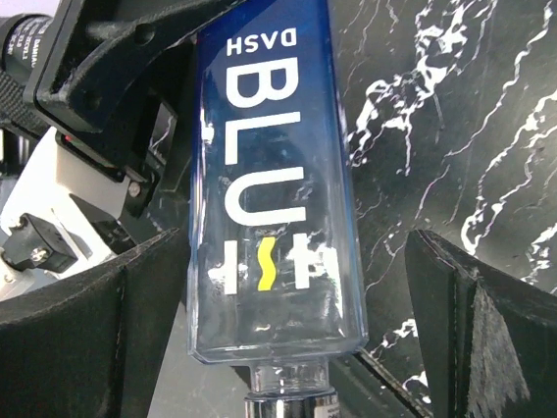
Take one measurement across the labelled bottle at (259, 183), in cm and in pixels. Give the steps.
Actual size ~ 6.0 cm
Edge pixels: (192, 185), (350, 181)
Apparent size = sqrt((350 - 192)**2 + (185 - 181)**2) = 158 px
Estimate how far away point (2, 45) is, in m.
0.196
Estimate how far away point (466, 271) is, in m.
0.100
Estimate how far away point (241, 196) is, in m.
0.156
